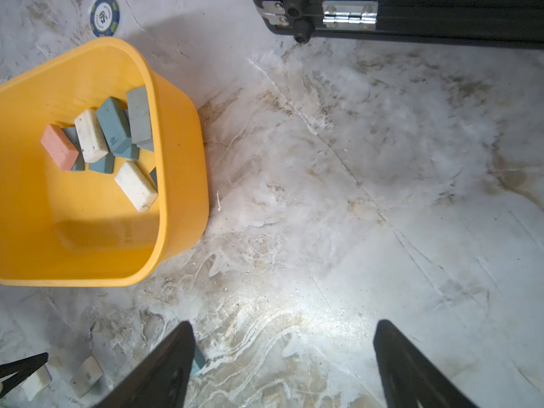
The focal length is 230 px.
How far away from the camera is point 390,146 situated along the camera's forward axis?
160 mm

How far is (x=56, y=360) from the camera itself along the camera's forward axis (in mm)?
321

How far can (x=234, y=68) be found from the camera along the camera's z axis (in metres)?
0.20

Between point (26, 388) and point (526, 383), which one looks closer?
point (526, 383)

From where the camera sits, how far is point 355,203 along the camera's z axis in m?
0.17

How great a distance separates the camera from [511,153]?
0.14 m

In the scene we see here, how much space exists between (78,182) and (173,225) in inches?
7.78

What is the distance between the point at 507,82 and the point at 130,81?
28.2 cm

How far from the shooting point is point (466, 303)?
0.15 m

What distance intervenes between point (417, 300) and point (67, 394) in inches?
17.18

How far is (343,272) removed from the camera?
0.18 meters

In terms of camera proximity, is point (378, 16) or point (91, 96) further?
point (91, 96)

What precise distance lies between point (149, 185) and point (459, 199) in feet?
0.85

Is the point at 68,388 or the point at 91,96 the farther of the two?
the point at 68,388

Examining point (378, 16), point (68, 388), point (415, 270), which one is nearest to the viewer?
point (378, 16)

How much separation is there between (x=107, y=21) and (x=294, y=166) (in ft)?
0.83

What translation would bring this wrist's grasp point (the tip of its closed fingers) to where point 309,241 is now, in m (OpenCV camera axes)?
(0.024, -0.022, 0.091)

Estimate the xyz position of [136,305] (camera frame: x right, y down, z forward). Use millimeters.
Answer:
(-147, 103, 261)

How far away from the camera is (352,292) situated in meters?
0.17

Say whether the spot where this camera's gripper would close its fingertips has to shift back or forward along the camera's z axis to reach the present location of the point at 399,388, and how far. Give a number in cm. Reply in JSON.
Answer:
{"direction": "back", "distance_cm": 1.7}

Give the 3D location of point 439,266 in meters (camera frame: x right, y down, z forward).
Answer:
(0.117, 0.040, 0.153)

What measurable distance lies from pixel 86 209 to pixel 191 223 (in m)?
0.17

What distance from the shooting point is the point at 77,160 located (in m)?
0.27

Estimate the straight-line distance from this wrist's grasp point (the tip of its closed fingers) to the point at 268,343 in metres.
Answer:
0.13

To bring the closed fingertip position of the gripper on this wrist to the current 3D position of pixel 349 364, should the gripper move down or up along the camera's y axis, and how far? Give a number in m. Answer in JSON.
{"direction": "down", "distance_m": 0.069}

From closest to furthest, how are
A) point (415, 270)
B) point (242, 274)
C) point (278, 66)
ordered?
point (415, 270) → point (278, 66) → point (242, 274)

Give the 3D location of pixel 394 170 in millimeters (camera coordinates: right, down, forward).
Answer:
(89, -22, 160)
